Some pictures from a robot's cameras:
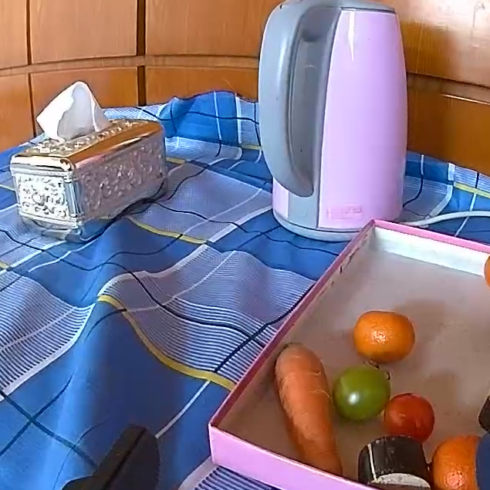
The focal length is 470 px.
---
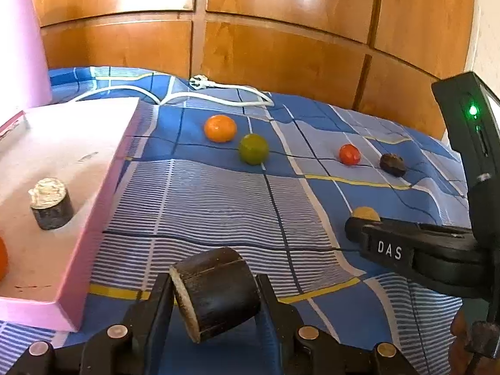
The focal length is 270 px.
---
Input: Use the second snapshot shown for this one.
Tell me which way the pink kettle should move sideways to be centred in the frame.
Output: right
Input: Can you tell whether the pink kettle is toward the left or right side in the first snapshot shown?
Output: right
